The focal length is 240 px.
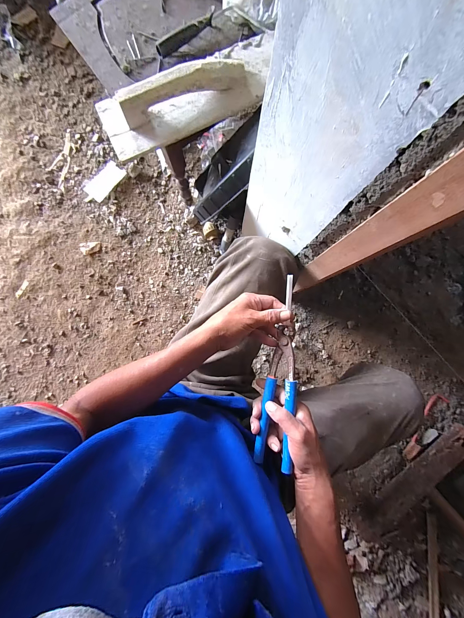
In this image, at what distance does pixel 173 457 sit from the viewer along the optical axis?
0.274 meters

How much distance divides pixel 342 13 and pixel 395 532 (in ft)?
4.042

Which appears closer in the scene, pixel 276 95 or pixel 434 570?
pixel 276 95

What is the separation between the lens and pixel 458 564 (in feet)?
2.639

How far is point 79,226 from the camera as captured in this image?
33.47 inches

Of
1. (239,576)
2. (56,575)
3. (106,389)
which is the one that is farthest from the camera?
(106,389)

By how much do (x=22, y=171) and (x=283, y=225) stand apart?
97.4 centimetres

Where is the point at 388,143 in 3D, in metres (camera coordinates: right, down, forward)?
(0.133, -0.141, 0.207)

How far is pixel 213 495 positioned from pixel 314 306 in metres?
0.708

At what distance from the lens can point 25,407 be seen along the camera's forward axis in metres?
0.264

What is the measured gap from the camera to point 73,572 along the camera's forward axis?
14.1 cm

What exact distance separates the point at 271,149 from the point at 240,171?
164mm

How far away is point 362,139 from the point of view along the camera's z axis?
22.1 centimetres

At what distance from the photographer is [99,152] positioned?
0.866 meters

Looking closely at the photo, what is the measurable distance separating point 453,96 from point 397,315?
825 millimetres

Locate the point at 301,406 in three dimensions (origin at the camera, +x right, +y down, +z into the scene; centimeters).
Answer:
(11.2, 15.5, 38.9)

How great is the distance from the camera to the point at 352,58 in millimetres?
182

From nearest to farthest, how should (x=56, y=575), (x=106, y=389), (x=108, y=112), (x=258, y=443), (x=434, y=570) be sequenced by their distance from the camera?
(x=56, y=575)
(x=106, y=389)
(x=258, y=443)
(x=108, y=112)
(x=434, y=570)

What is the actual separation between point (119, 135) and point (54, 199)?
1.738 feet

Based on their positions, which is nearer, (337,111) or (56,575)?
(56,575)

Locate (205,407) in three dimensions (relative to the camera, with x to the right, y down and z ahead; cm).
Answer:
(-4.6, 16.9, 41.7)

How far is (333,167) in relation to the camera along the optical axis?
0.882 ft

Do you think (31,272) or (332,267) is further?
(31,272)
